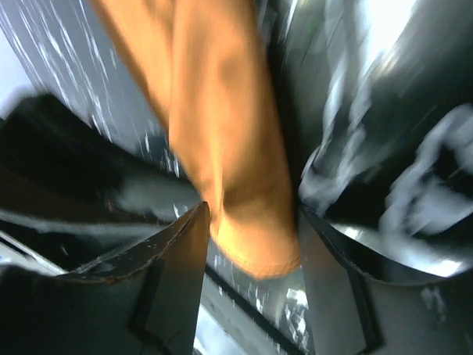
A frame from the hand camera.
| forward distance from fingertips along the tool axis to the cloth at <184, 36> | 4.0cm. |
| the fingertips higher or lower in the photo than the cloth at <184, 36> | Lower. |
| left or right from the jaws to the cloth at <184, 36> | Left. |
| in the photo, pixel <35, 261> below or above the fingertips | Below. |
